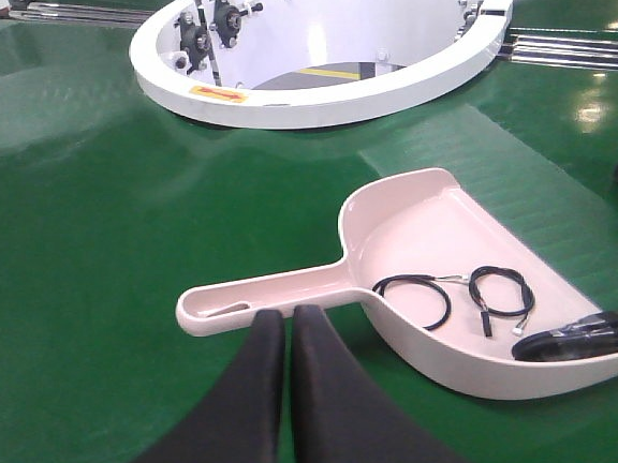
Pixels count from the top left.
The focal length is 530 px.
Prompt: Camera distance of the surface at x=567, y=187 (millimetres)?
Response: Around 511 millimetres.

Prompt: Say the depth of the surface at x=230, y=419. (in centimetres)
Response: Around 7.4 centimetres.

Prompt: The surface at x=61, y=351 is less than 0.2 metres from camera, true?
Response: No.

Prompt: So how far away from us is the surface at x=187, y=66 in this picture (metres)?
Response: Around 0.915 metres.

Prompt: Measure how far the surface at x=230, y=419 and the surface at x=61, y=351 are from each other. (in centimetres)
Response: Around 40.1 centimetres.

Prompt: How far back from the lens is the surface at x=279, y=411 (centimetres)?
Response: Around 7.6 centimetres.

